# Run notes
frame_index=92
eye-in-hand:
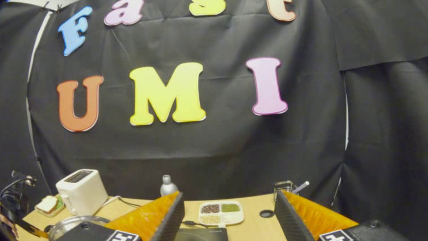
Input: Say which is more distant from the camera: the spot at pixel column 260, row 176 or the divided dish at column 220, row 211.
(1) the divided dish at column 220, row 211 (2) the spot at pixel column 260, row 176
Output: 2
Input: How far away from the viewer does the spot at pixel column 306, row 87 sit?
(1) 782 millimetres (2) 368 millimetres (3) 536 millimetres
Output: 1
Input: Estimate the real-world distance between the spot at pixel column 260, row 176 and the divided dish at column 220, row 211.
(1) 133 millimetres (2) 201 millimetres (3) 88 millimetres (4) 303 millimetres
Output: 4
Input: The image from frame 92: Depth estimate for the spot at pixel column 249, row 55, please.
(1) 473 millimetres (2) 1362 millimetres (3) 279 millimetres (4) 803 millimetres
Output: 4
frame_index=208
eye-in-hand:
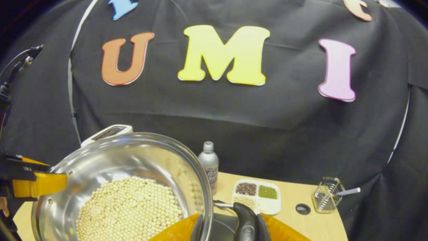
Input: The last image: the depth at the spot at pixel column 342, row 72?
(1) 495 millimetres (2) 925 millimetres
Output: 1
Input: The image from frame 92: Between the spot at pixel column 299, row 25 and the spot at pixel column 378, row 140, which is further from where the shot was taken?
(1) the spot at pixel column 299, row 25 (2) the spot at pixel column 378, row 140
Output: 1
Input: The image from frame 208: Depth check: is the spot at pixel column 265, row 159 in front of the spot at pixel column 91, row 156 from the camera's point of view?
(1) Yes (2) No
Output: 2
